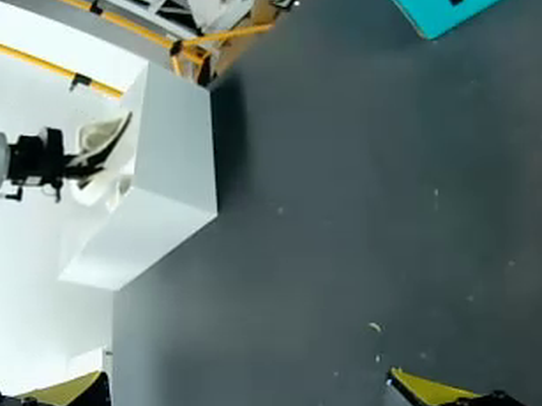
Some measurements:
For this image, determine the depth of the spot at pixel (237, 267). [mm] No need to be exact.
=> 483 millimeters
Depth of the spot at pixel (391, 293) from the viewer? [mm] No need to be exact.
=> 314 millimeters
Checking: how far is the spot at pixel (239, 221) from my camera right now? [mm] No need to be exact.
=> 507 millimeters
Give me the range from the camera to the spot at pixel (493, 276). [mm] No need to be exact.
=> 252 millimeters
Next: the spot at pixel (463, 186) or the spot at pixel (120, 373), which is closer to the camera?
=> the spot at pixel (463, 186)
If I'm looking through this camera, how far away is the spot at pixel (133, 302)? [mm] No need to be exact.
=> 680 millimeters
